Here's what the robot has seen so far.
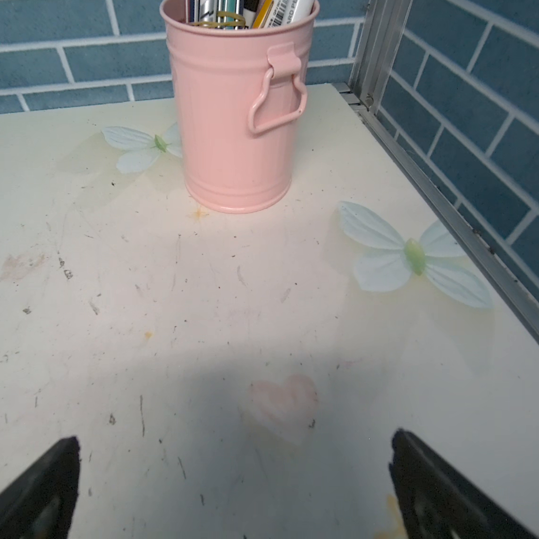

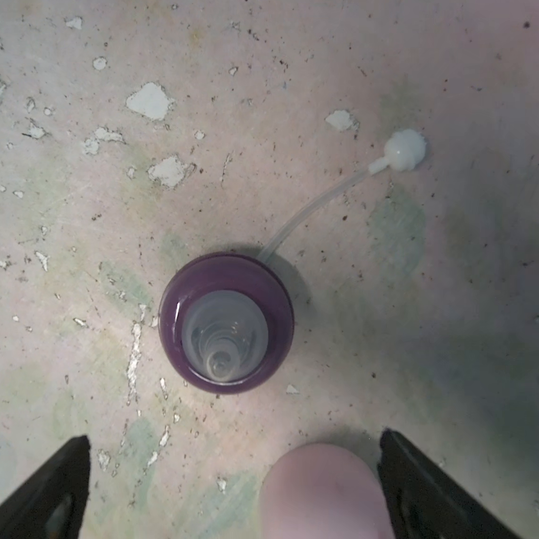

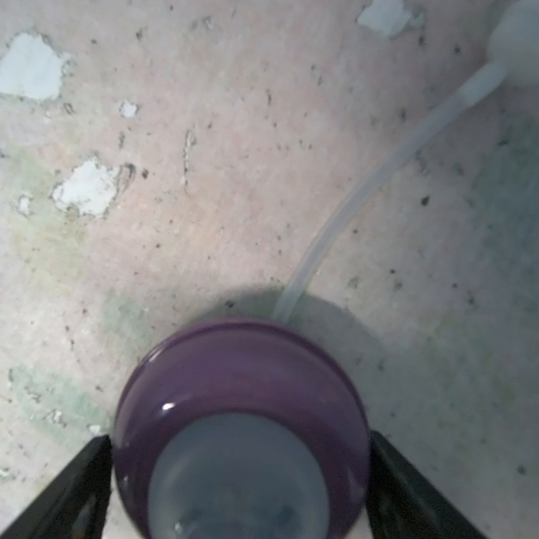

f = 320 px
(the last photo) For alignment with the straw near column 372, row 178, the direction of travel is right.
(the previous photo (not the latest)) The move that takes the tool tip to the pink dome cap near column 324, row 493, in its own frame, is 42 mm to the right, 60 mm down and 23 mm forward.
